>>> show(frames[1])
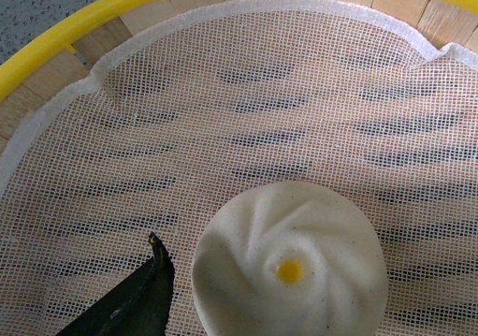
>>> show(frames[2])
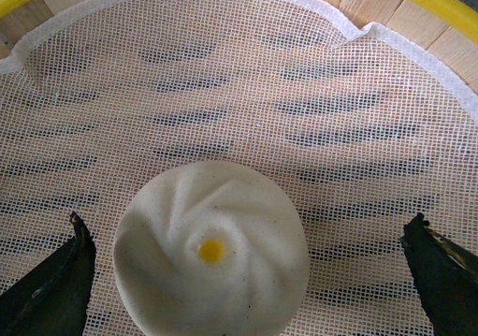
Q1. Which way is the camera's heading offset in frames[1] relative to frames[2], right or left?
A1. left

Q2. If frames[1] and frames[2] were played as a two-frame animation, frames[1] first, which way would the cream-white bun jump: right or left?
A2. left

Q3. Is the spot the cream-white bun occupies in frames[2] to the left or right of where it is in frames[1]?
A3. left

